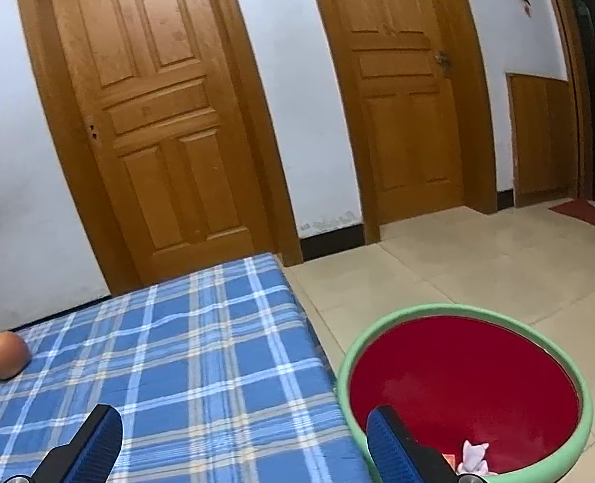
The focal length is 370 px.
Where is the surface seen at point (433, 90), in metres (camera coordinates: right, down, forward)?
(0.838, -0.947, 2.008)

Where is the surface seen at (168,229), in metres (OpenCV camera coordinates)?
(-0.679, -0.077, 1.871)

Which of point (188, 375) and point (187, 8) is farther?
point (187, 8)

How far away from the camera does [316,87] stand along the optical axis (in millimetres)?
1628

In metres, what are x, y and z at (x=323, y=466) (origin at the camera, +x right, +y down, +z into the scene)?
(0.021, 0.148, 0.211)

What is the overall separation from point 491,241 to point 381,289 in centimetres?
75.4

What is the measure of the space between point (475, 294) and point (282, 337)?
4.043 feet

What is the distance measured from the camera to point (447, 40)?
1.881m

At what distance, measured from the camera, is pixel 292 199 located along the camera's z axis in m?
1.764

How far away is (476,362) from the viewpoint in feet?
1.240

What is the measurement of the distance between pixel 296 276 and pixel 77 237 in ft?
3.504

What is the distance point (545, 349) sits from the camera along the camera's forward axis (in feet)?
1.001

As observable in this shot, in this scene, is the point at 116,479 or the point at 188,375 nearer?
the point at 116,479

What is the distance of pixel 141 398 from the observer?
0.303 m

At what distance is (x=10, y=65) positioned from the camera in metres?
1.166

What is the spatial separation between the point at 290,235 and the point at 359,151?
54.8 centimetres

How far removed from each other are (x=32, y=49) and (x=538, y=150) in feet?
9.576

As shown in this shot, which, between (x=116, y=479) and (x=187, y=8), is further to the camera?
(x=187, y=8)

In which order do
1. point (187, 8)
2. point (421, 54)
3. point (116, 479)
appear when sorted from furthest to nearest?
point (421, 54) → point (187, 8) → point (116, 479)

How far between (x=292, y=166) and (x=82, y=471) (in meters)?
1.697

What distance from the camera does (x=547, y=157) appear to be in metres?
2.104

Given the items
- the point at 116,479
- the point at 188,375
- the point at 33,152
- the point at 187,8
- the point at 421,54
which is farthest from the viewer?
the point at 421,54

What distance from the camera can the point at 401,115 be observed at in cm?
200.2
